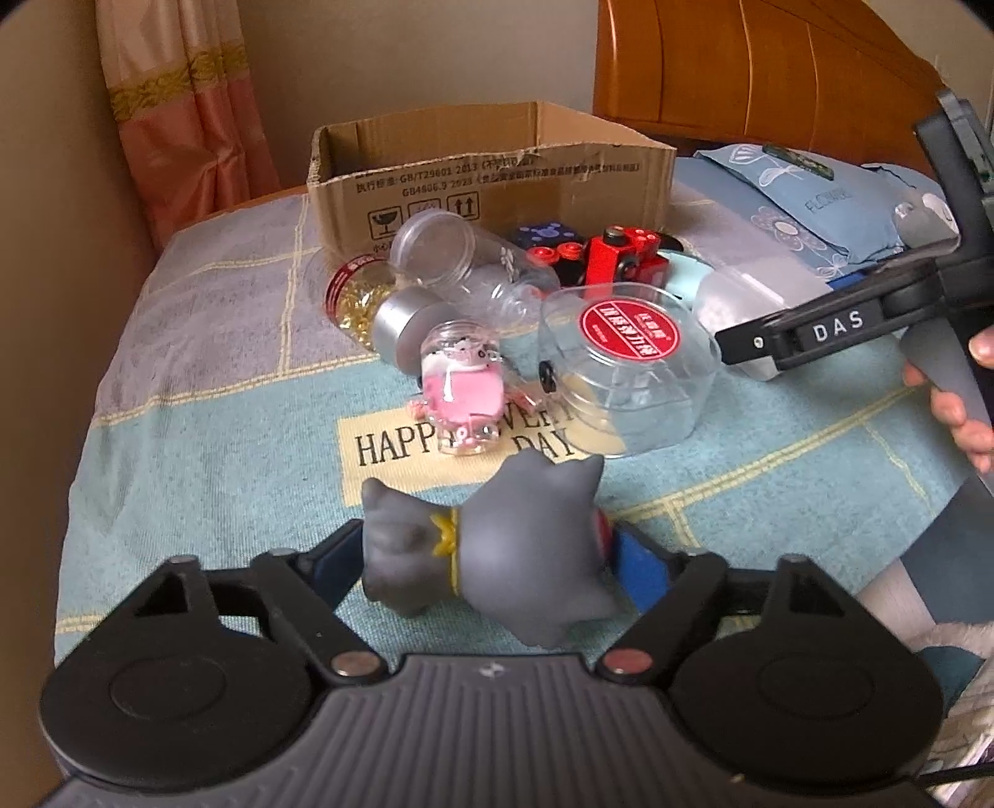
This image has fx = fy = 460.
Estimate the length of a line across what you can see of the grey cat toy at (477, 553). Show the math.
Real size ≈ 6.8 cm
Edge pixels: (364, 565), (609, 541)
Size in the image = √((609 - 364)² + (565 - 541)²) = 246 px
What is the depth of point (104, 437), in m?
0.20
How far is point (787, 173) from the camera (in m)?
0.66
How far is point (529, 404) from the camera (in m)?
0.21
